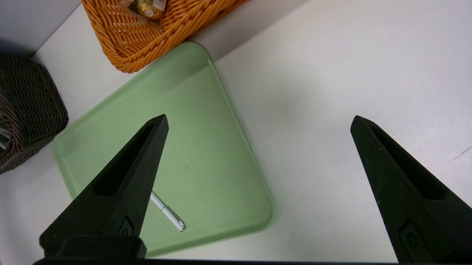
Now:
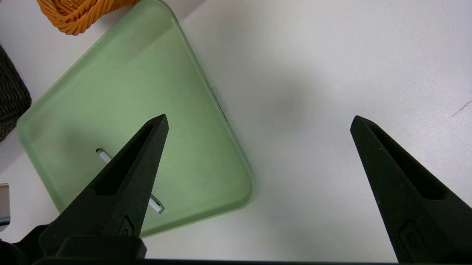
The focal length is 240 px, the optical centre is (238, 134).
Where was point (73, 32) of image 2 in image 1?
[129, 71]
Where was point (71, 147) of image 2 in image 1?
[101, 164]
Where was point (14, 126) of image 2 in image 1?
[50, 141]
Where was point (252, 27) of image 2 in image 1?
[280, 71]
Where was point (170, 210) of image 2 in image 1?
[192, 229]
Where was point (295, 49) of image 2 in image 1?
[317, 92]
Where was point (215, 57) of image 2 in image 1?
[244, 94]
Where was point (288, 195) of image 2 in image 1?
[306, 221]
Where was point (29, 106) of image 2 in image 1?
[66, 124]
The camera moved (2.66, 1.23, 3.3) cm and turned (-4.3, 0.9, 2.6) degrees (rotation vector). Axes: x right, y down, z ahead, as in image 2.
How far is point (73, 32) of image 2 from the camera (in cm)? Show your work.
Match in image 1: (129, 71)
Lens distortion: small
With the camera's turn undone = (129, 71) rotated by (4.3, -0.9, -2.6) degrees = (119, 56)
Parallax in x = 119 - 73 = 46 px
Pixels from centre = 119 - 238 = -119 px
Depth = (focal length * move right - pixels from centre * move ahead) / parallax = (240 * 2.66 - (-119) * 3.3) / 46 = (638.4 - (-392.7)) / 46 = 1031.1 / 46 = 22.4 cm
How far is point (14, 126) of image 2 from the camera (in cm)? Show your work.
Match in image 1: (50, 141)
Lens distortion: small
With the camera's turn undone = (50, 141) rotated by (4.3, -0.9, -2.6) degrees = (44, 132)
Parallax in x = 44 - 14 = 30 px
Pixels from centre = 44 - 238 = -194 px
Depth = (focal length * move right - pixels from centre * move ahead) / parallax = (240 * 2.66 - (-194) * 3.3) / 30 = (638.4 - (-640.2)) / 30 = 1278.6 / 30 = 42.6 cm
